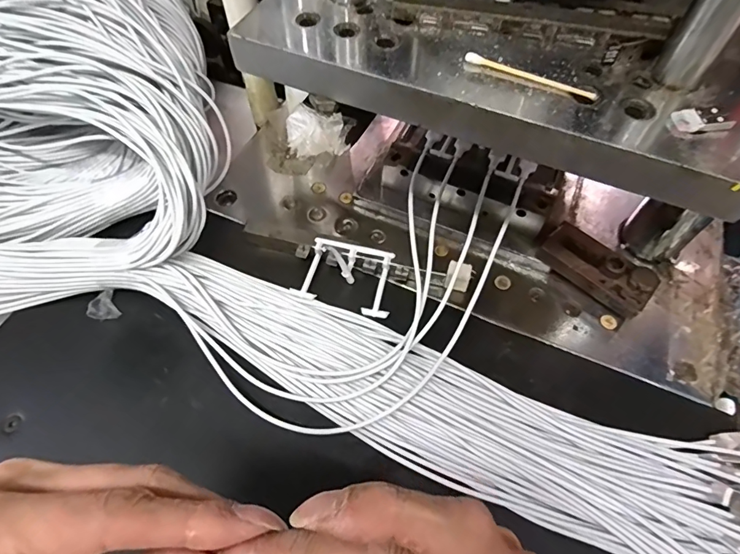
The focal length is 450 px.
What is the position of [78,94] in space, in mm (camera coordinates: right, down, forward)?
(-225, -141, 346)

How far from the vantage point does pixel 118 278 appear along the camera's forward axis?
14.27 inches

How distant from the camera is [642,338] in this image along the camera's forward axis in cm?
36.3

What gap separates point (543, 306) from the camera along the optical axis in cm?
37.7

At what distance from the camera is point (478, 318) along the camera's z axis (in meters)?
0.367

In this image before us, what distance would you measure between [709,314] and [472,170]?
23.0 centimetres

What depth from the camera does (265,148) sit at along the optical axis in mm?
471

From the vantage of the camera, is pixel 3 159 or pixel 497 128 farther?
pixel 3 159

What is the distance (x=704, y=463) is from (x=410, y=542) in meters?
0.278

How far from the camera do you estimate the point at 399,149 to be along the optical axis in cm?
40.5

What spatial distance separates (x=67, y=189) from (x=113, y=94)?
0.111 m

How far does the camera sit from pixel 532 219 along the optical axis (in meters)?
0.377

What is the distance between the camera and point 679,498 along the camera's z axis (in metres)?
0.281

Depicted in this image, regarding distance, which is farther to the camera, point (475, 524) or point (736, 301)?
point (736, 301)

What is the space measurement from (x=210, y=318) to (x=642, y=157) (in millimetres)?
300

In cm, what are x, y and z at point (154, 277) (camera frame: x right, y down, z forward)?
(-17.3, 0.0, 36.0)

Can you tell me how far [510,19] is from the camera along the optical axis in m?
0.251

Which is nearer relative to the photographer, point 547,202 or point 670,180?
point 670,180

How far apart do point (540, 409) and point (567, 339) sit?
7.0 cm

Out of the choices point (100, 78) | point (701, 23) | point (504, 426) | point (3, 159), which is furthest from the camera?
point (3, 159)

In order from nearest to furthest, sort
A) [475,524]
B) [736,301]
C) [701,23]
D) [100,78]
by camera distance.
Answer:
1. [475,524]
2. [701,23]
3. [100,78]
4. [736,301]

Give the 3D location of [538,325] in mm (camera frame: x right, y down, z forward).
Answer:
(137, 40, 365)

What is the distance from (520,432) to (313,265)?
8.15 inches
